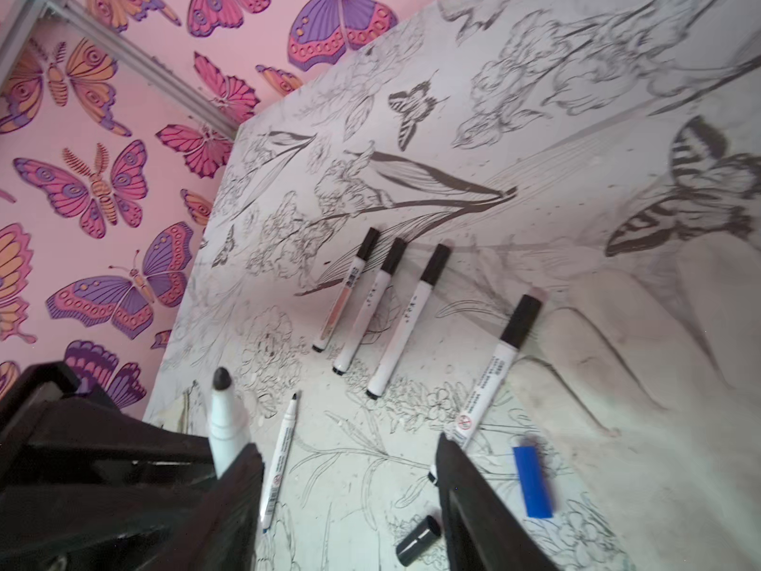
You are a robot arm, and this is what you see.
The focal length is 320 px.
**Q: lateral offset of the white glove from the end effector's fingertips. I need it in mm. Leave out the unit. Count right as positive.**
163

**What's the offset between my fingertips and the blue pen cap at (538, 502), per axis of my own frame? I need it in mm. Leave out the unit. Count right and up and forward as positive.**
108, -100, 49

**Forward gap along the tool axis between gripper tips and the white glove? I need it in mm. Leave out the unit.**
46

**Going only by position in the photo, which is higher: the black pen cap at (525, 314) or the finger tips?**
The black pen cap at (525, 314)

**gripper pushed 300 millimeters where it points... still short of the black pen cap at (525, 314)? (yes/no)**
No

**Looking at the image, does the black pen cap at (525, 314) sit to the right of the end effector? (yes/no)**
Yes

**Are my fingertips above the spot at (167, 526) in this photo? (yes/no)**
Yes

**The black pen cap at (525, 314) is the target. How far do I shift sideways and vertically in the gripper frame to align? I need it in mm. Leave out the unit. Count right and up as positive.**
118, -28

